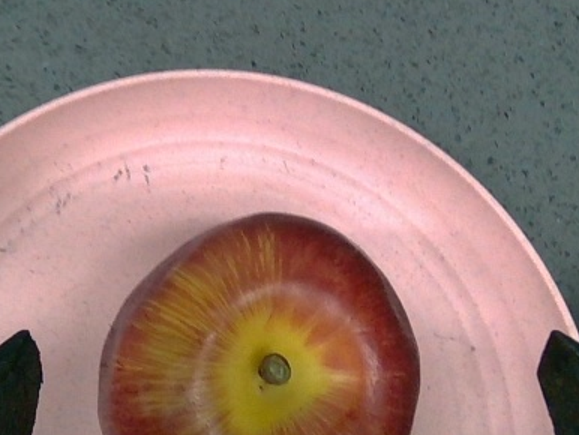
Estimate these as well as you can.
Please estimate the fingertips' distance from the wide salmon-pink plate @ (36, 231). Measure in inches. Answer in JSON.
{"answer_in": 4.8}
